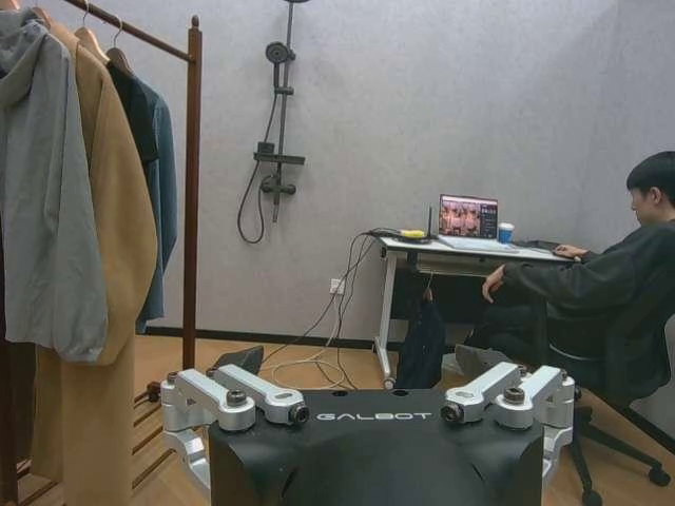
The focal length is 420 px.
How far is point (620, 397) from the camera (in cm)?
138.0
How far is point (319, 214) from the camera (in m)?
2.42
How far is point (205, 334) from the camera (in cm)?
250.5
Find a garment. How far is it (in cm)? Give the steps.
Location: (57, 306)
Endpoints: (41, 25), (58, 353)
Size in pixels = √((58 − 41)² + (353 − 25)²) = 328 px
Real size ≈ 66.0 cm
Distance from the camera = focal length × real size ÷ size in pixels = 420 × 66.0 ÷ 328 = 84.5 cm
